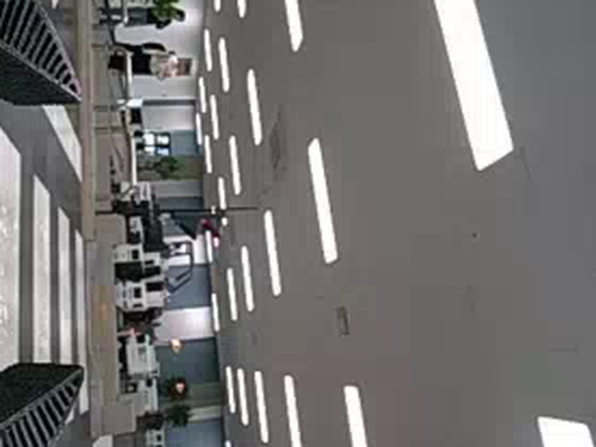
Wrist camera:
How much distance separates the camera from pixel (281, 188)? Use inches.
253.6 in

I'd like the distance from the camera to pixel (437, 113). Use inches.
111.7 in

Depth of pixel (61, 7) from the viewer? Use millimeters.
5680 mm

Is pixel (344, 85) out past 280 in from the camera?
no

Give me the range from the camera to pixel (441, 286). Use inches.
114.1 in

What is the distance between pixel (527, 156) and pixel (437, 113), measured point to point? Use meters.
0.778 m

